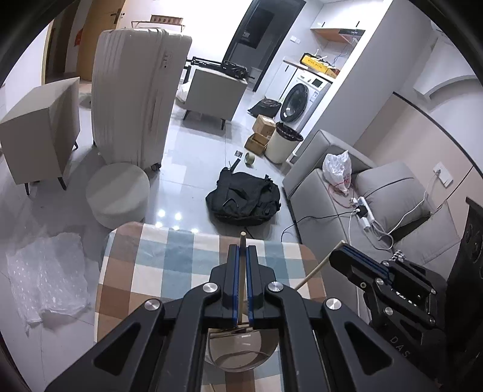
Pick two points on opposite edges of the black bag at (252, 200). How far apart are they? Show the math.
Physical span ~ 37.0 cm
Edge pixels: (215, 189), (279, 209)
Span in the image = sqrt((279 - 215)**2 + (209 - 189)**2) = 67 px
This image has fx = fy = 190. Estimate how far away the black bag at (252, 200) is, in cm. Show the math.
Depth = focal length * physical span / span in the image = 190 * 37.0 / 67 = 104.9 cm
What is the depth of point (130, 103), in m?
0.527
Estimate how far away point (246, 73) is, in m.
1.229
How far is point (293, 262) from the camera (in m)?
0.503
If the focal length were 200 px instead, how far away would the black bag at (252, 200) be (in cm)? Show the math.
Depth = focal length * physical span / span in the image = 200 * 37.0 / 67 = 110.4 cm
